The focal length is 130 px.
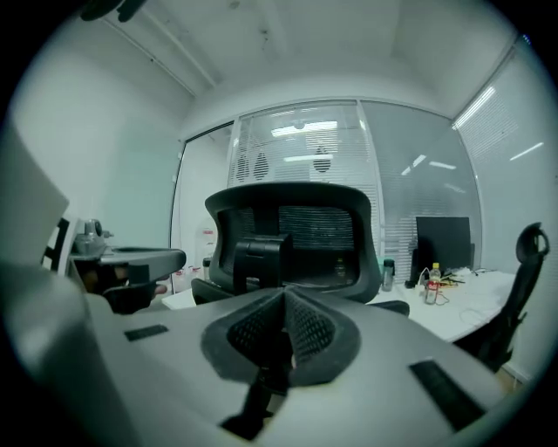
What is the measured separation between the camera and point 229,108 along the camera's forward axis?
1.317m

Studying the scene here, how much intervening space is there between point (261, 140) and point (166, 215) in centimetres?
150.1

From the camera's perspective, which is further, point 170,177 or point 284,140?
point 170,177

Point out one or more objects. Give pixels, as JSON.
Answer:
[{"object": "backrest", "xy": [296, 236]}]

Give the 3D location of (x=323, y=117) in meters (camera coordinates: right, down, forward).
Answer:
(0.386, -1.033, 1.018)

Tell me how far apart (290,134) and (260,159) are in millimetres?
374

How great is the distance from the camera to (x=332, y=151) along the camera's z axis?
98.1cm

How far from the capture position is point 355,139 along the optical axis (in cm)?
92.7

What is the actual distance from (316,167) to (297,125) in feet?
1.666

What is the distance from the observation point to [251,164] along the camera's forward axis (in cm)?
119.7

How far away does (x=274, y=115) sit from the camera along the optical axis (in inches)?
45.89

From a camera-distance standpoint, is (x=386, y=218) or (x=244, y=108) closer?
(x=386, y=218)

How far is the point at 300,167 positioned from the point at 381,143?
743mm

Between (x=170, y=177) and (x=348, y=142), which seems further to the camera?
(x=170, y=177)

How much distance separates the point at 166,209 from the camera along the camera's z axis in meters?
1.398

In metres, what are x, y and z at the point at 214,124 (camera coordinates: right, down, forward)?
(-0.909, -1.334, 1.362)

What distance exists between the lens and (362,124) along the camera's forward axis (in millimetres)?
906

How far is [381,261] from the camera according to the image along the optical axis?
29.84 inches
